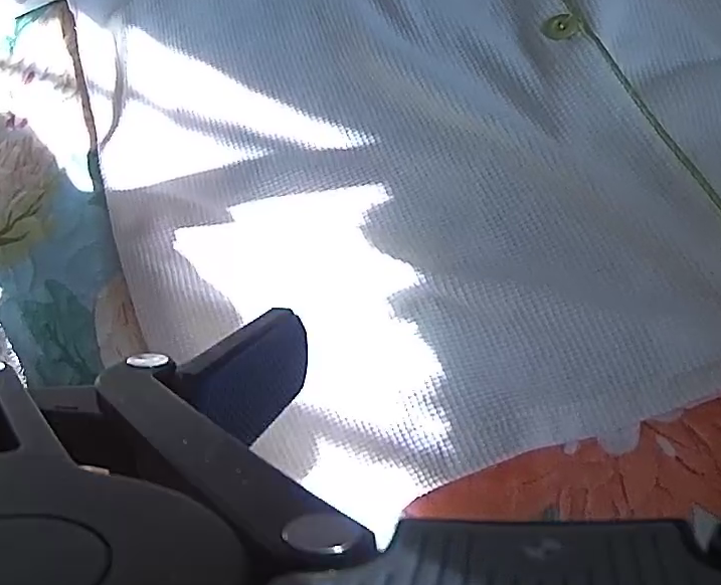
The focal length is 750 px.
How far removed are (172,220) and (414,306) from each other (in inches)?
5.02

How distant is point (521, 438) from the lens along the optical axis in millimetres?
273

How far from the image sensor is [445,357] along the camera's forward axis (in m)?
0.29

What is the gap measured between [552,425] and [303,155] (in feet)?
0.55

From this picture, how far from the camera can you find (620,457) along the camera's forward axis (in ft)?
0.86

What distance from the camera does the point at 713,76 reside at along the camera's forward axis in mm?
297

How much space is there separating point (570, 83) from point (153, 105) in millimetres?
218

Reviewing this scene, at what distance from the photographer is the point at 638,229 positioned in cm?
28.2

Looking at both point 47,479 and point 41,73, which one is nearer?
point 47,479

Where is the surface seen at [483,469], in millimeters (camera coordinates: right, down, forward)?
(43, 67, 274)

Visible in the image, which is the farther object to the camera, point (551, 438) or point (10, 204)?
point (10, 204)

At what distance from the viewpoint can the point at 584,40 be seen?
0.32m

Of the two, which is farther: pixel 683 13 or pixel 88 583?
pixel 683 13

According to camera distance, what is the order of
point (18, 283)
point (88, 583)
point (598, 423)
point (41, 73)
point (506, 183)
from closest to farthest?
1. point (88, 583)
2. point (598, 423)
3. point (506, 183)
4. point (18, 283)
5. point (41, 73)

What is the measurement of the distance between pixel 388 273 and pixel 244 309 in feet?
0.21

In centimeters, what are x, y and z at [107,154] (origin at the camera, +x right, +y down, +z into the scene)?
(-13.7, -6.7, 37.9)

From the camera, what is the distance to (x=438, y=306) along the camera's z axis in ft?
0.98

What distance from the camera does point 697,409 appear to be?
0.839ft

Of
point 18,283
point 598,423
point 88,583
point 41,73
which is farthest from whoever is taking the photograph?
point 41,73

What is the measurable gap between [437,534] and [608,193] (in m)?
0.25

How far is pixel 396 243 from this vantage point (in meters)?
0.32

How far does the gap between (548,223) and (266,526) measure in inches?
9.70

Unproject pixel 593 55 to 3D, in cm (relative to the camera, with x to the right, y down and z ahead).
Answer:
(10.4, -10.6, 31.3)
